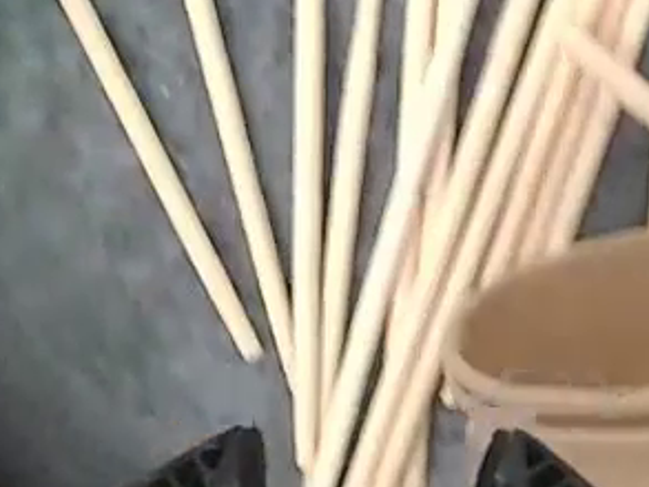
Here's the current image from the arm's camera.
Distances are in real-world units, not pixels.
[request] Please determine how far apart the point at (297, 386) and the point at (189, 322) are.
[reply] 2.9 cm.
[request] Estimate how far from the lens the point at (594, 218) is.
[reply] 21.3 cm.
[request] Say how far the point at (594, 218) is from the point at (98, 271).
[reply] 10.8 cm.
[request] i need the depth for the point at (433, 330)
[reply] 21.0 cm.
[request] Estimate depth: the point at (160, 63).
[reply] 21.3 cm.
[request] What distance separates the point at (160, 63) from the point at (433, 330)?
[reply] 8.0 cm.
